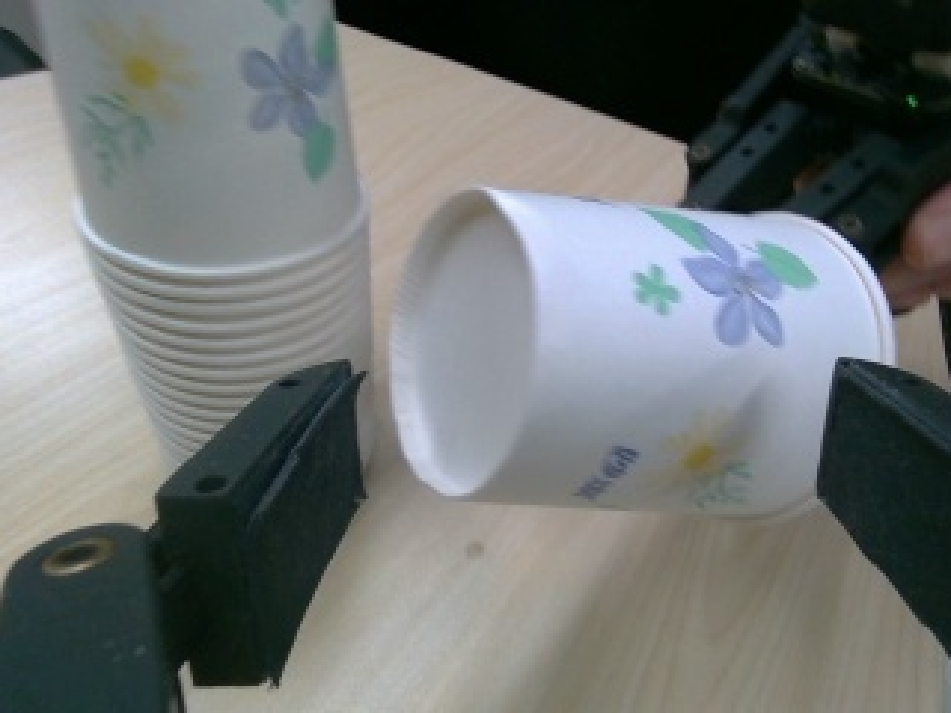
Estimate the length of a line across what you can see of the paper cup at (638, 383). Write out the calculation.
Physical span ≈ 5.5 cm
Endpoints: (628, 506), (653, 210)
Span in pixels = √((653 - 628)² + (506 - 210)²) = 297 px
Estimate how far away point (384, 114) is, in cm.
47.4
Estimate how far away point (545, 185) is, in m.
0.427
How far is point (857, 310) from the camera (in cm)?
12.8
